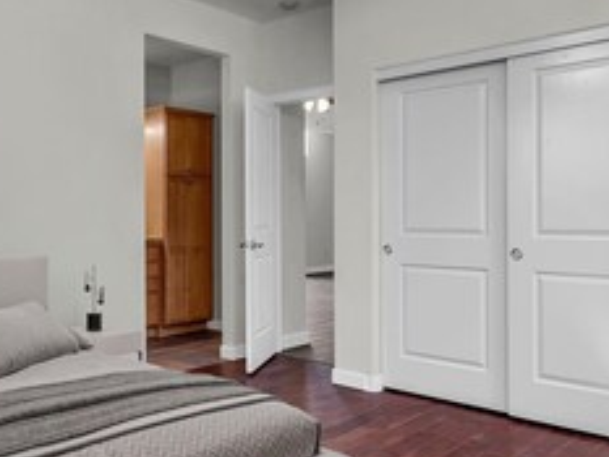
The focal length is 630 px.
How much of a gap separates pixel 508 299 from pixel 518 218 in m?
0.47

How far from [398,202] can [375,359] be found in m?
1.04

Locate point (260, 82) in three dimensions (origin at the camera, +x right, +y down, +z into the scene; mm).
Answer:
(-441, -1247, 5397)

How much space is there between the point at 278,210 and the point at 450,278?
5.38 feet

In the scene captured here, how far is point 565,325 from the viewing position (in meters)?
3.82

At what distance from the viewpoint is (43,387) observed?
2.12 metres

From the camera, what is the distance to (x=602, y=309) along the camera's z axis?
12.2ft

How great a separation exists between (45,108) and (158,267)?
2.31 meters

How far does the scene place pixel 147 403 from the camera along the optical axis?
2014 millimetres

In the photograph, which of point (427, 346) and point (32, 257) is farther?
point (427, 346)

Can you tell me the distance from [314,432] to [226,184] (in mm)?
3431

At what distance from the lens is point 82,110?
3.89 m

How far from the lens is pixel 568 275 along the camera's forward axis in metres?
3.81

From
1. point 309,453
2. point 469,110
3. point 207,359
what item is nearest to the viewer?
point 309,453

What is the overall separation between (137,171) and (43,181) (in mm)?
749

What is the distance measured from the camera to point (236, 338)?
5.25 meters

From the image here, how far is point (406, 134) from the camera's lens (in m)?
4.30

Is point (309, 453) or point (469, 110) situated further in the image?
point (469, 110)

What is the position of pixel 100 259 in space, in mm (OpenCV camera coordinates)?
(-1385, 207, 4025)

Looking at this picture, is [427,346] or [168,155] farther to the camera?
[168,155]

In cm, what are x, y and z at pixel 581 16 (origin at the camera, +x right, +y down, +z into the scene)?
(135, -110, 365)

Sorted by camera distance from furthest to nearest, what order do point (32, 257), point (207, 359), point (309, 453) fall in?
point (207, 359)
point (32, 257)
point (309, 453)

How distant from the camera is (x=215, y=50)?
5.00 metres
